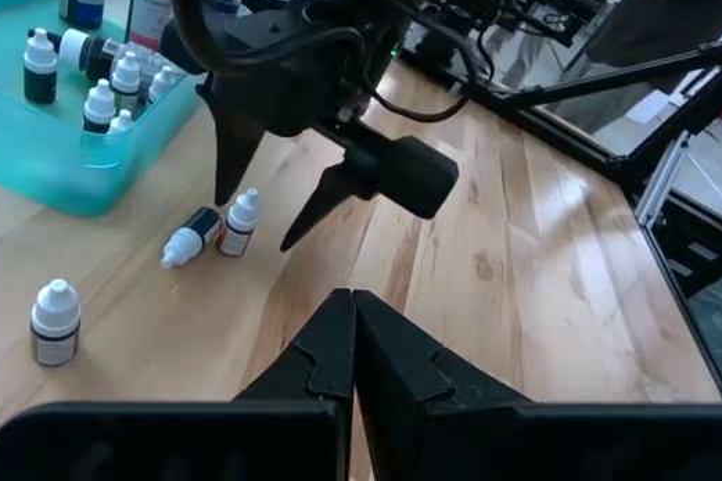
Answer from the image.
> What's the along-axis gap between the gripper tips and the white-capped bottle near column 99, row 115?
Roughly 19 centimeters.
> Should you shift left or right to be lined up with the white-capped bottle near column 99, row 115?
Should be left.
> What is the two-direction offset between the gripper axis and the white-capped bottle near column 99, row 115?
It's 15 centimeters to the left and 3 centimeters up.
